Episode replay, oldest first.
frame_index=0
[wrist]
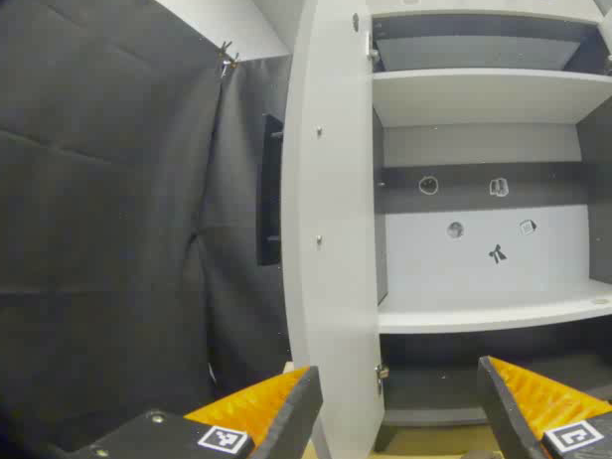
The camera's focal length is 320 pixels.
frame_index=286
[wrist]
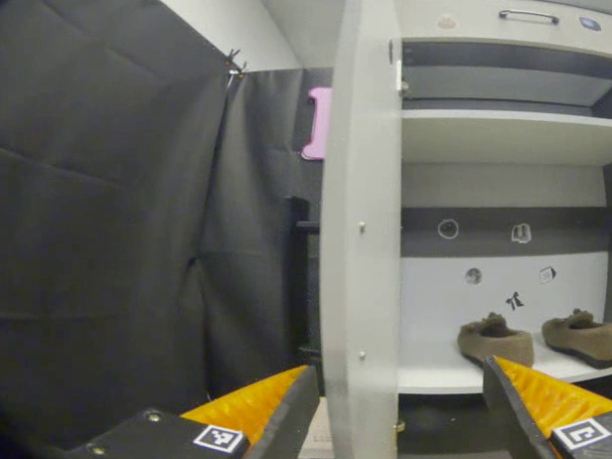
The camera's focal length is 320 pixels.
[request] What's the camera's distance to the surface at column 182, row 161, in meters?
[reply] 1.089m.
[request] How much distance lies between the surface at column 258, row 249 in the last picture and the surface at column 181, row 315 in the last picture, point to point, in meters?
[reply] 0.421m.
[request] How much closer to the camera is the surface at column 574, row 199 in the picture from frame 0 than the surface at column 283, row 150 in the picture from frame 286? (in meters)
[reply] 0.784m.
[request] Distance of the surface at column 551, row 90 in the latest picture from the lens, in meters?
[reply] 0.528m.
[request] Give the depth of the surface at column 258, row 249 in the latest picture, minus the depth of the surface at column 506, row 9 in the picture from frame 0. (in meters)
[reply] 0.851m.
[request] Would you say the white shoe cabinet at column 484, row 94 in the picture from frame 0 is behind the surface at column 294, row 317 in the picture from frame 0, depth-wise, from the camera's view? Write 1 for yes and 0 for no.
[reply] 1
